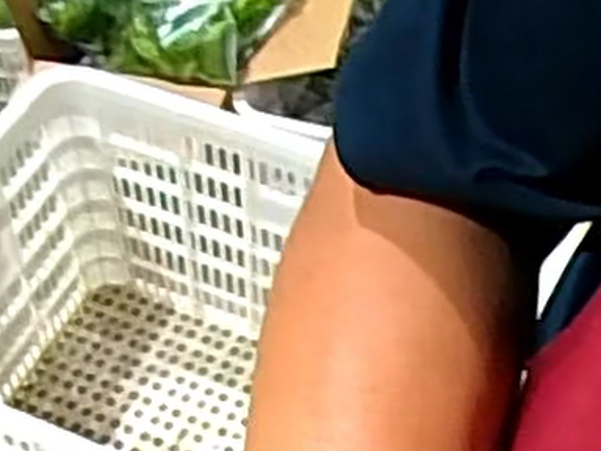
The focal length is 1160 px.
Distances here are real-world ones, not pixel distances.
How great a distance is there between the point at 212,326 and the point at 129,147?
0.268 m

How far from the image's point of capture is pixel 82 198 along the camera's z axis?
4.539 feet

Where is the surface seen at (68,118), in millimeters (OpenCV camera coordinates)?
(-255, -117, 1293)

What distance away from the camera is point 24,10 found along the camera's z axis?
5.448 ft

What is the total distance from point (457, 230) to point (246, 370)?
108.3cm

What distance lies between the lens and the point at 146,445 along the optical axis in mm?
1352

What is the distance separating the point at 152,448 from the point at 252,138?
1.308ft

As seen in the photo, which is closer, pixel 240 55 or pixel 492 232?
pixel 492 232

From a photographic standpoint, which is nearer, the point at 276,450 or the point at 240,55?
the point at 276,450

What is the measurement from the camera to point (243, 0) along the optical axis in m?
1.625

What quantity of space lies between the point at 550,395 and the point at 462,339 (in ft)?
0.122

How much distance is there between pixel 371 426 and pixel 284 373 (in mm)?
33

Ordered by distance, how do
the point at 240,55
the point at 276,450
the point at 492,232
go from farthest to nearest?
the point at 240,55
the point at 492,232
the point at 276,450

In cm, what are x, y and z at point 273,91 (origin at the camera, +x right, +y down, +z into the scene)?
(-3.9, -19.2, 169.3)

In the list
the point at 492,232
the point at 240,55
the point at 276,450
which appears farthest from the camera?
the point at 240,55

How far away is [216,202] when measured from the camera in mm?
1331

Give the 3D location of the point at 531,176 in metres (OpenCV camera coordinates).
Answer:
(0.067, -0.014, 0.338)

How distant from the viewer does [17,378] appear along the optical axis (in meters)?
1.397

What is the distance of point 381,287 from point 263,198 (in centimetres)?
93.4

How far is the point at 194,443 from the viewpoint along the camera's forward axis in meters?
1.357

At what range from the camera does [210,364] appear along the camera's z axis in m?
1.440

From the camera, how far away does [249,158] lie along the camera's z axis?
4.084 feet
